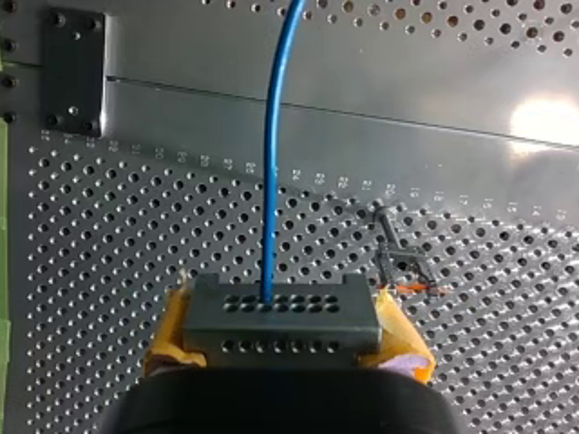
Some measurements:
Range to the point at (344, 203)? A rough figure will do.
47 cm
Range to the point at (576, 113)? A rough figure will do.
44 cm
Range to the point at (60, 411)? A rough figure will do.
54 cm
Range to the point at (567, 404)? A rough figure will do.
50 cm
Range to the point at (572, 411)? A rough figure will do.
50 cm
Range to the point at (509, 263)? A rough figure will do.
47 cm
